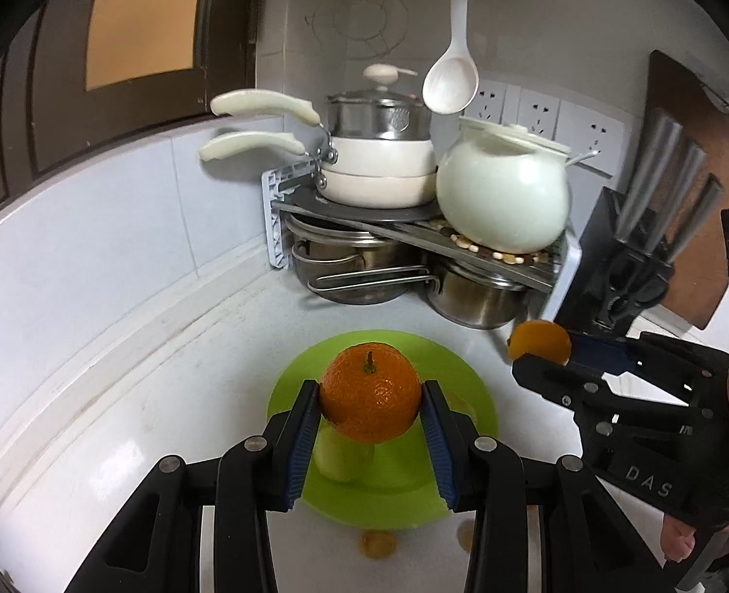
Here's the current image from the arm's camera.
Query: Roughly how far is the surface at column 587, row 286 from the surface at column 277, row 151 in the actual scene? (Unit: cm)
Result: 45.4 cm or so.
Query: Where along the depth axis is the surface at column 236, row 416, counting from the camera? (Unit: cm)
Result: 26.5 cm.
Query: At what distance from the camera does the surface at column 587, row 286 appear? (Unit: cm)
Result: I'd estimate 26.0 cm.
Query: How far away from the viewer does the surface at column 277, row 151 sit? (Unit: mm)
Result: About 409 mm.
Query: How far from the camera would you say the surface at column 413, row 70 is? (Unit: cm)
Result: 33.5 cm from the camera.
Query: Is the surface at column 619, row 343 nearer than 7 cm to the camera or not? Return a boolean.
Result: false
